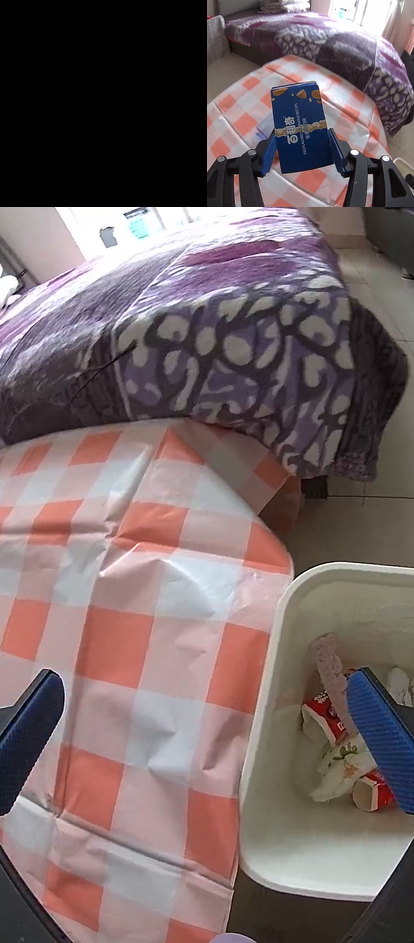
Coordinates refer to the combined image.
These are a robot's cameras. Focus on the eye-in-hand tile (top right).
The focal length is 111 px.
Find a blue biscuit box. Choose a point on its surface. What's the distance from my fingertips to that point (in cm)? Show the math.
Where the fingertips would meet: pixel (303, 132), depth ≈ 13.1 cm
Blue biscuit box: pixel (300, 126), depth ≈ 11.2 cm
Ahead = object depth − fingertip depth = 11.2 − 13.1 = -1.9 cm
Right of the fingertips ≈ -0.3 cm
Down from the fingertips ≈ -1.2 cm
Straight-line distance = √(ahead² + right² + down²) = √((-1.9)² + (-0.3)² + (-1.2)²) = 2.3 cm
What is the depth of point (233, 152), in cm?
22.6
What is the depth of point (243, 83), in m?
0.367
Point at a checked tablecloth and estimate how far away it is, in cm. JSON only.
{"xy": [233, 125], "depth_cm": 27.0}
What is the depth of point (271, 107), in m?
0.321
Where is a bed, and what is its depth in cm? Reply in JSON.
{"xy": [323, 38], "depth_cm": 48.7}
